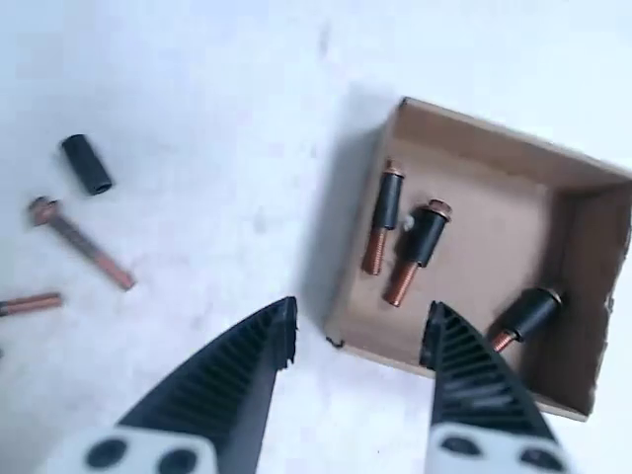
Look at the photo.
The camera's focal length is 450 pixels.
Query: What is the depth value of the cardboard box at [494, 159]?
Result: roughly 29.5 centimeters
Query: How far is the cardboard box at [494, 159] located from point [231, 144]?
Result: roughly 17.2 centimeters
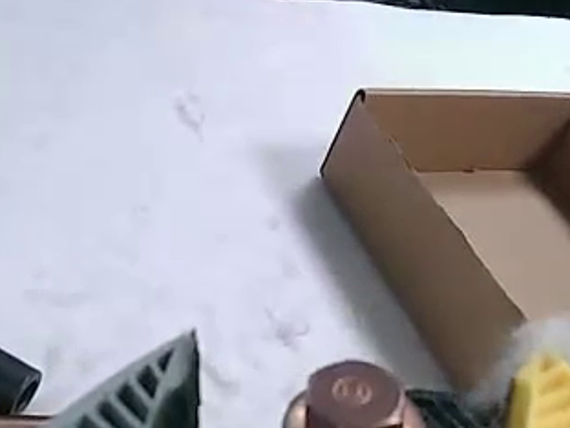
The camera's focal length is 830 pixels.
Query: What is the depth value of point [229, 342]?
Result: roughly 28.6 centimeters
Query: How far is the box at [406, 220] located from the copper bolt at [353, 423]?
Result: roughly 21.7 centimeters
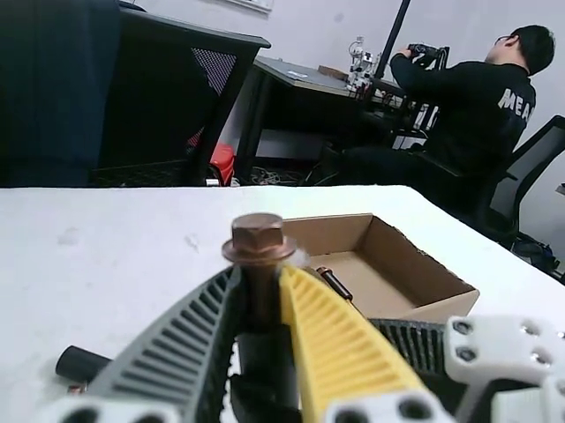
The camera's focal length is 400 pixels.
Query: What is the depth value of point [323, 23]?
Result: roughly 233.2 centimeters
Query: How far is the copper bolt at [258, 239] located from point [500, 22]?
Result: roughly 268.5 centimeters
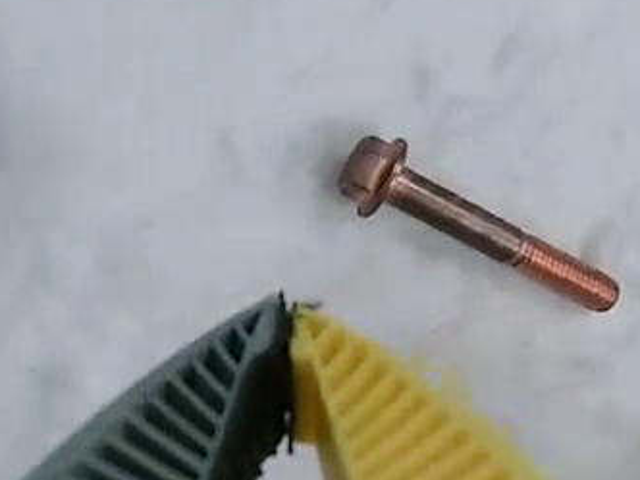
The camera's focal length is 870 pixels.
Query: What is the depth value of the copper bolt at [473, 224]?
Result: roughly 19.5 centimeters
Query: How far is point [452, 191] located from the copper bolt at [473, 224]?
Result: roughly 0.9 centimeters
